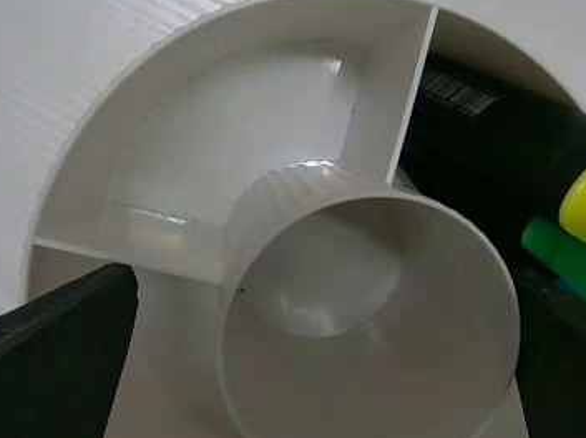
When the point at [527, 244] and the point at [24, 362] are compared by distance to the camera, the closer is the point at [24, 362].
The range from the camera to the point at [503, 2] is 234 millimeters.
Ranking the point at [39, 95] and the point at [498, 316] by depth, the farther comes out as the point at [39, 95].
